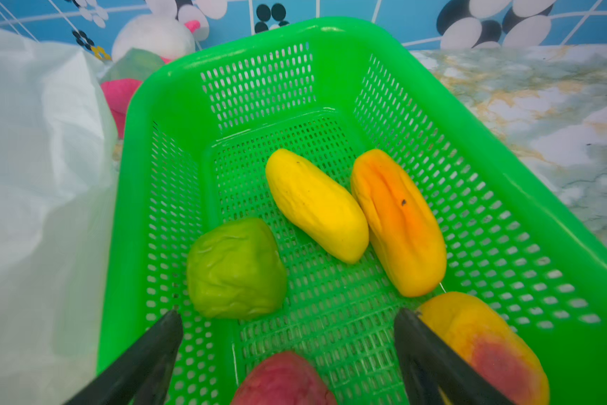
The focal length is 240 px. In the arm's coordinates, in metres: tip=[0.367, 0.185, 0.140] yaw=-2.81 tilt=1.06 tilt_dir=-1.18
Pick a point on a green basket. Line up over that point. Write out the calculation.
Green basket: pixel (295, 29)
Going straight down, the gripper lands at: (299, 339)
Error right in the picture ≈ 0.012 m
Error up in the picture ≈ 0.274 m
Picture right, in the arm's axes = (cos(yaw), sin(yaw)) = (cos(-2.81), sin(-2.81)) = (-0.946, -0.326)
Picture up, in the arm's axes = (-sin(yaw), cos(yaw)) = (0.326, -0.946)
Move = error right × picture right + error up × picture up = 0.012 × (-0.946, -0.326) + 0.274 × (0.326, -0.946) = (0.078, -0.263) m
Target = tip + move = (0.367, 0.185) + (0.078, -0.263) = (0.445, -0.078) m
Length of the move = √(0.078² + (-0.263)²) = 0.274 m
Lined up before the move (within 0.02 m)? 0.274 ≥ 0.02, so no
